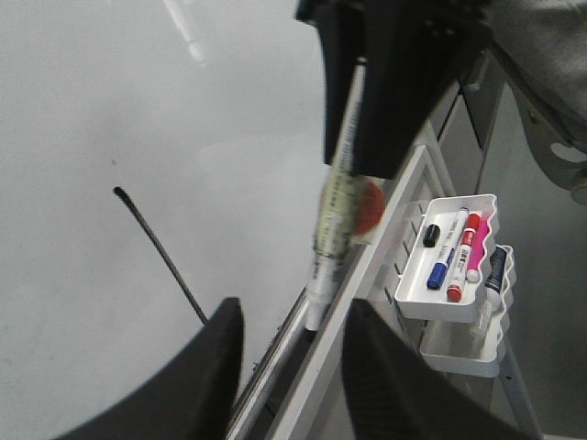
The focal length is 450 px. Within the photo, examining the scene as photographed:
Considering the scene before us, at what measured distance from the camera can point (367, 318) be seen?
0.099 m

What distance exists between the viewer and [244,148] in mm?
326

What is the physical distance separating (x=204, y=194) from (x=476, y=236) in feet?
1.323

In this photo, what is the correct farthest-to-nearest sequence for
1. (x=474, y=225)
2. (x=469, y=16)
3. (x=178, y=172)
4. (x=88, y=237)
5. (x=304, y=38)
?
(x=474, y=225)
(x=304, y=38)
(x=178, y=172)
(x=88, y=237)
(x=469, y=16)

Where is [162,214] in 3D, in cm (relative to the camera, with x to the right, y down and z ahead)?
(-7.6, 0.7, 26.2)

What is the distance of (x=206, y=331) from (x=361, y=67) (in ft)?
0.479

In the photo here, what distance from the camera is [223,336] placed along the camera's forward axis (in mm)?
89

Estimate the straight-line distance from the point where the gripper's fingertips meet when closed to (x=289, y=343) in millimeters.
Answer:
222

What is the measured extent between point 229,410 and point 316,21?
0.181 metres

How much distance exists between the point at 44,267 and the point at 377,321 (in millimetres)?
173

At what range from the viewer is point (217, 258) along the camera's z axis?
29.0 centimetres

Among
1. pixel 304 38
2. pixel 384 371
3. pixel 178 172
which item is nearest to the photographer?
pixel 384 371

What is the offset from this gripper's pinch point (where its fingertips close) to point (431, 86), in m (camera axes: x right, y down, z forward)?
(0.057, -0.081, 0.071)

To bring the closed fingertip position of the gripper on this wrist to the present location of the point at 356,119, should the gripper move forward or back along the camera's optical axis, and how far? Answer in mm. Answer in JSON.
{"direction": "forward", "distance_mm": 78}

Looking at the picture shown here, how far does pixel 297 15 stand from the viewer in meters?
0.235

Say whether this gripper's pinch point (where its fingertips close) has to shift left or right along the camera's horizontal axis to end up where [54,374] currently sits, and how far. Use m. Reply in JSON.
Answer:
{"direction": "left", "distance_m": 0.107}

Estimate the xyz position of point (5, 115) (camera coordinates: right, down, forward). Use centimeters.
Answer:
(-13.1, -3.9, 20.7)

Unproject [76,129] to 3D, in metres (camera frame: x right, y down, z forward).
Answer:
(-0.111, -0.037, 0.232)

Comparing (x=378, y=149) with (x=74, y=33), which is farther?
(x=74, y=33)

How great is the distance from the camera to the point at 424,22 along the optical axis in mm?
173

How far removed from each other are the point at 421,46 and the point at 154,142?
16.0 centimetres

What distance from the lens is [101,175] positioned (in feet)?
0.780

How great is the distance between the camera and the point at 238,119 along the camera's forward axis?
325 millimetres

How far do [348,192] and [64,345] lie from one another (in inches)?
5.84

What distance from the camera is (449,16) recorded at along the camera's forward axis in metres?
0.175

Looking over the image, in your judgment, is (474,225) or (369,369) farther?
(474,225)

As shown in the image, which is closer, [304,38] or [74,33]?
[74,33]
